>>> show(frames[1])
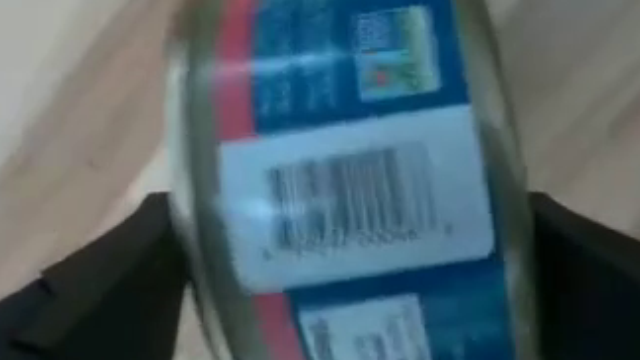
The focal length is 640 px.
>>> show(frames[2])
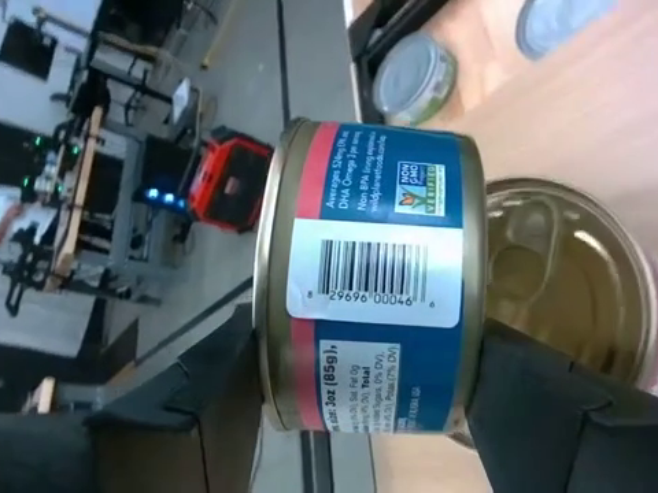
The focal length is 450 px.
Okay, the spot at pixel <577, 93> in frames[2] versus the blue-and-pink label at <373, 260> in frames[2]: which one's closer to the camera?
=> The blue-and-pink label at <373, 260> in frames[2]
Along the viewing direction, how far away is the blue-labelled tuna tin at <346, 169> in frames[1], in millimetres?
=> Approx. 79 millimetres
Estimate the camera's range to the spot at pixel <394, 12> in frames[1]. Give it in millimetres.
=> Approx. 82 millimetres
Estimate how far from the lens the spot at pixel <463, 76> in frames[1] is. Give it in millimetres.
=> Approx. 79 millimetres
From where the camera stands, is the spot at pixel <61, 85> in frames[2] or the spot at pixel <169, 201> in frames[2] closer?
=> The spot at pixel <169, 201> in frames[2]
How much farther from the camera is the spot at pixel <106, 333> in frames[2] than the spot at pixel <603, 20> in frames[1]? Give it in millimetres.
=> 3562 millimetres
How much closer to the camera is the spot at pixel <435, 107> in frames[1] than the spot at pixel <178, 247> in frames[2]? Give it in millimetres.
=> 3389 millimetres
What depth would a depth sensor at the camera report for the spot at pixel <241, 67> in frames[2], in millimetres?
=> Approx. 3238 millimetres
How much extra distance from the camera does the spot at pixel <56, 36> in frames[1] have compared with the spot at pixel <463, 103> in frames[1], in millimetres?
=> Approx. 92 millimetres
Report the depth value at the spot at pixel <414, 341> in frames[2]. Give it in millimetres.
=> Approx. 83 millimetres
